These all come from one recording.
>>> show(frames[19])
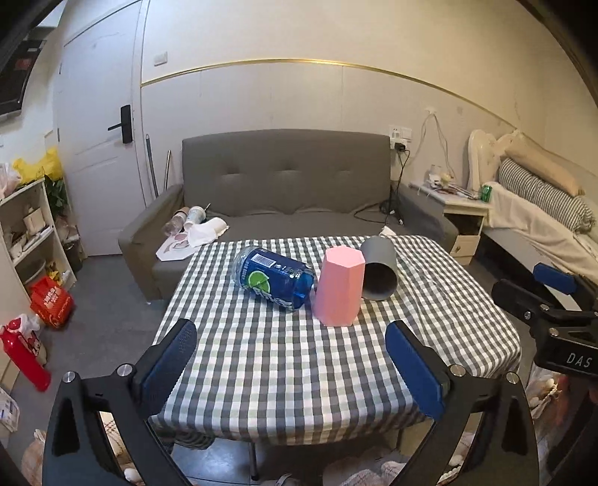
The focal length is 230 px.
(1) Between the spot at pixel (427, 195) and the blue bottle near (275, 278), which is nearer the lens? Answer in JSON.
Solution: {"value": "blue bottle near (275, 278)"}
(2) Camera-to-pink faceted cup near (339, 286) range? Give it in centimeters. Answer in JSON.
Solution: {"value_cm": 27.1}
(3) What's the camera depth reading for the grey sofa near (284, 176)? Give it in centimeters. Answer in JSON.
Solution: {"value_cm": 114.4}
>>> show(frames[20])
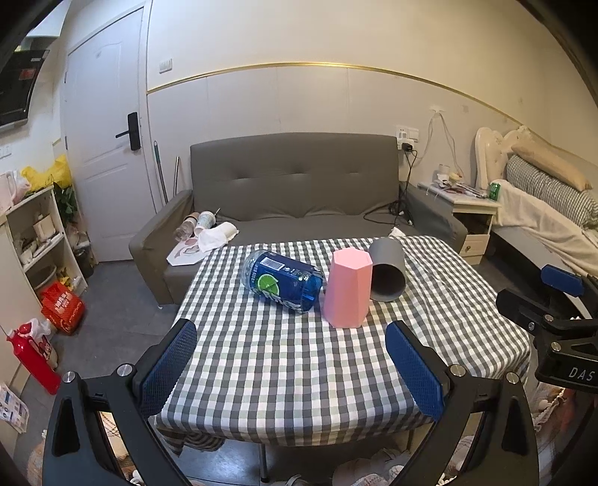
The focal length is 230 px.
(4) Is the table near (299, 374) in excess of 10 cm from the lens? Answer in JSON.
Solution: {"value": true}
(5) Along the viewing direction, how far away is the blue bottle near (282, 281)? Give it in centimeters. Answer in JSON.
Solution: {"value_cm": 31.2}
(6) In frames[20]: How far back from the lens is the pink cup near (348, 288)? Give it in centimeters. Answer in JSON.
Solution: {"value_cm": 27.0}
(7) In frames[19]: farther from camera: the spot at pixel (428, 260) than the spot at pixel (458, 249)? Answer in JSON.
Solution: {"value": false}
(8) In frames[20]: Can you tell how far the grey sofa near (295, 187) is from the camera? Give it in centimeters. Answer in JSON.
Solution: {"value_cm": 116.7}
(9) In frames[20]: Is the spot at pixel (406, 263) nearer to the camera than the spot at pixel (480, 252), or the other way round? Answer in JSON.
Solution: {"value": "spot at pixel (406, 263)"}
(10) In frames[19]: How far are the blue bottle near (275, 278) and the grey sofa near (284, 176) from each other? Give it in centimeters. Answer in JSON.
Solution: {"value_cm": 94.8}
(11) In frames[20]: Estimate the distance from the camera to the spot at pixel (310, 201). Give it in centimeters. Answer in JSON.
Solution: {"value_cm": 119.1}
